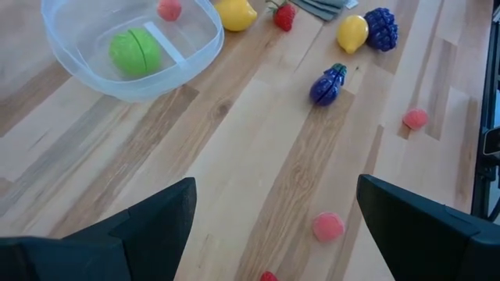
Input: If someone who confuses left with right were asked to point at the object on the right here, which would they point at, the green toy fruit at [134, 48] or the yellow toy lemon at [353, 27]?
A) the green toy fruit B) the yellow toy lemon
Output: A)
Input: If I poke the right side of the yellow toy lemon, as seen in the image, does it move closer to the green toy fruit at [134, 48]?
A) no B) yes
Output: B)
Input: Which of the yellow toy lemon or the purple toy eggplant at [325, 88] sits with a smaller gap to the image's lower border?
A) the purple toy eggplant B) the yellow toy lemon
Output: A)
